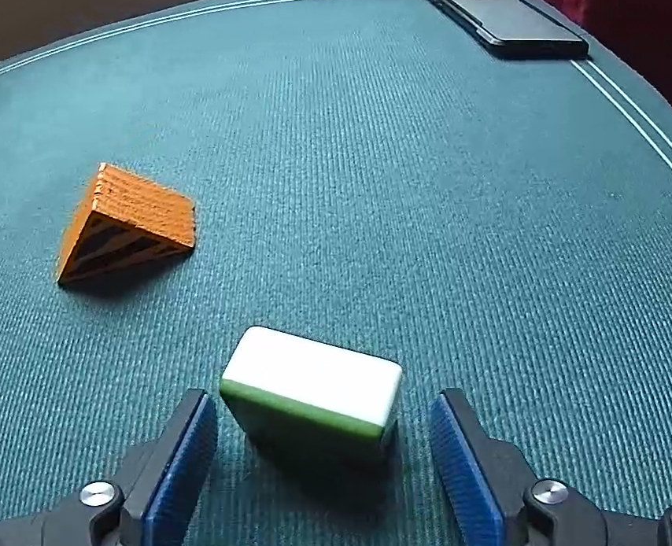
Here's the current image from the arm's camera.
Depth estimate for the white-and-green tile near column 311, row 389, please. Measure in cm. 10.6 cm
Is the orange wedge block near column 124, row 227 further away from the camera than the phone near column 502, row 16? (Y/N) N
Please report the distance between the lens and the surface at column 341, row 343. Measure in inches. 5.8 in
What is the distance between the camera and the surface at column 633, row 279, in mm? 154 mm
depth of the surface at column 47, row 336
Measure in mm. 155 mm
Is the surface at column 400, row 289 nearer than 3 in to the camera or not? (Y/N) N
